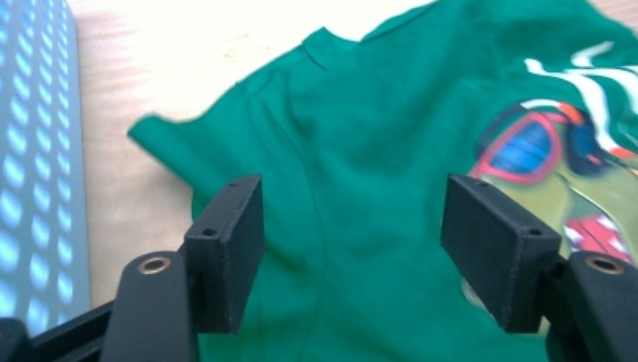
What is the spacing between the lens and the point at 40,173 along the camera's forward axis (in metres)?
0.128

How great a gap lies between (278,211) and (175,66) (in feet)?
0.440

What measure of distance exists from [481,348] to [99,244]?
6.40 inches

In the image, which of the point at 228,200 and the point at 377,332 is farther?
the point at 377,332

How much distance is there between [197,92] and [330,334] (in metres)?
0.165

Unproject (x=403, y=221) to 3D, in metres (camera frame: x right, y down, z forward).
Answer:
(0.040, 0.019, 0.163)

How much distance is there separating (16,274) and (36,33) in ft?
0.433

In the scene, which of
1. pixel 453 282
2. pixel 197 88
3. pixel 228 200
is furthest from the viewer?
pixel 197 88

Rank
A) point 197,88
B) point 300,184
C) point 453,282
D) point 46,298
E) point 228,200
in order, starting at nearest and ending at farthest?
1. point 228,200
2. point 46,298
3. point 453,282
4. point 300,184
5. point 197,88

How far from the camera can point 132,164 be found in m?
0.179

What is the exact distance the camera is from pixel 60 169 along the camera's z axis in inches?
5.71

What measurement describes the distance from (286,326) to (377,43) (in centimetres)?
19.5

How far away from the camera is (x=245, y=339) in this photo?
12.1 centimetres

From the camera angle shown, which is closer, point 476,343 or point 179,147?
point 476,343

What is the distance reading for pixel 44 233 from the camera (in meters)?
0.119

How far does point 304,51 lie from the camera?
0.780 feet

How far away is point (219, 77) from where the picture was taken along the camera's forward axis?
0.222 metres

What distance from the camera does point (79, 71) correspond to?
0.217 meters

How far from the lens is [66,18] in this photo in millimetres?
224

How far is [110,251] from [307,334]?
97mm

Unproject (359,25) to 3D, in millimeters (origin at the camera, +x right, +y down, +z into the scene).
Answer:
(31, -120, 264)

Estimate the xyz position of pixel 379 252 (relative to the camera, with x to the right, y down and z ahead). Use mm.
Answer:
(27, 32, 152)

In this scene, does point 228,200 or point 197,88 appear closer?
point 228,200
